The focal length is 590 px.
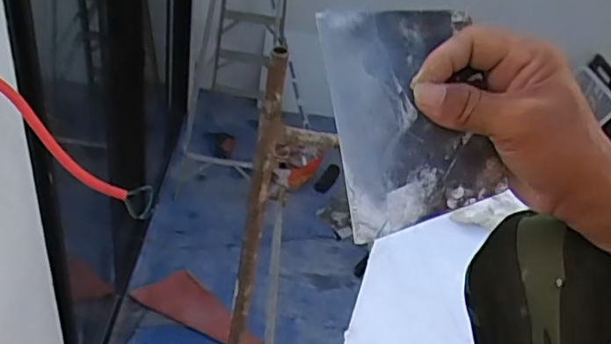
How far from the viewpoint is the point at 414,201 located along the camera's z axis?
353 millimetres

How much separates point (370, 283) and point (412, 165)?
20.22 inches

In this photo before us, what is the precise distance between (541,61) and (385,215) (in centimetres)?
12.3

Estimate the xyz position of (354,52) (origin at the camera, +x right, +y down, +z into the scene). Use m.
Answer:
(0.031, -0.074, 0.367)

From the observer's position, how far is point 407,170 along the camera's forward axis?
14.04 inches

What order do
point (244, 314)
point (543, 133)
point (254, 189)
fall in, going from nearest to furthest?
1. point (543, 133)
2. point (254, 189)
3. point (244, 314)

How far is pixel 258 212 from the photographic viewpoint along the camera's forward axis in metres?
1.416

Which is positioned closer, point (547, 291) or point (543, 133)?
point (543, 133)

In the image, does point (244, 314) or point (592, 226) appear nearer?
point (592, 226)

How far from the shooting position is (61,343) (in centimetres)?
193.0

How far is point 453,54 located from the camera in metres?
0.349

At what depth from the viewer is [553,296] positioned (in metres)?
0.365

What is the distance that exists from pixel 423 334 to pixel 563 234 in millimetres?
481

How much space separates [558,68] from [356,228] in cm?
14.6

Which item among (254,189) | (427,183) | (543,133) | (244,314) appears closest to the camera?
(543,133)

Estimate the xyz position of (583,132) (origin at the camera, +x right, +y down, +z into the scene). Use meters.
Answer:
(0.152, -0.022, 0.327)

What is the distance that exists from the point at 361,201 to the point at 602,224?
0.451ft

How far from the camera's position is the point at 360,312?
816 mm

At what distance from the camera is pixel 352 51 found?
0.367 m

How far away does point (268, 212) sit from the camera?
140.3 centimetres

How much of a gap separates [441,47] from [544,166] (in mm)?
90

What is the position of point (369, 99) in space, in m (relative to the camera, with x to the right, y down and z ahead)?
(0.040, -0.045, 0.366)

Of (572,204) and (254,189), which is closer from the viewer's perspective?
(572,204)
